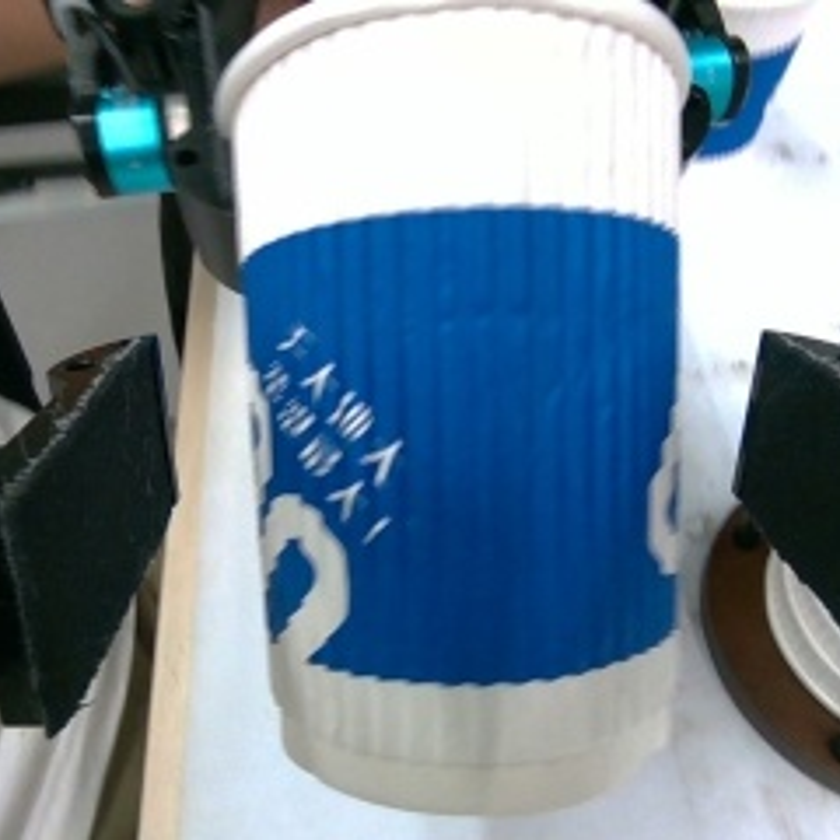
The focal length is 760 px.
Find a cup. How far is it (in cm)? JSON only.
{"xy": [467, 404], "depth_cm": 8.5}
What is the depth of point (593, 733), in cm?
9.2
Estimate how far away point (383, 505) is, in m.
0.088
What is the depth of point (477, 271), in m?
0.084
